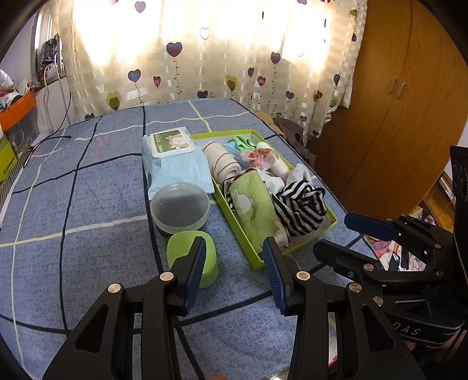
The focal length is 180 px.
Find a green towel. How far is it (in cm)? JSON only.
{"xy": [260, 222], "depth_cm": 21.2}
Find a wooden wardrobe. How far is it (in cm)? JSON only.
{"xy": [380, 152], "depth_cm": 67.6}
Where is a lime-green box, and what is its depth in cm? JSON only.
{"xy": [202, 139], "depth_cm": 36.6}
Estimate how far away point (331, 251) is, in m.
0.113
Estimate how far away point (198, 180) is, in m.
0.252
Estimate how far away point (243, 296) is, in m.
0.191
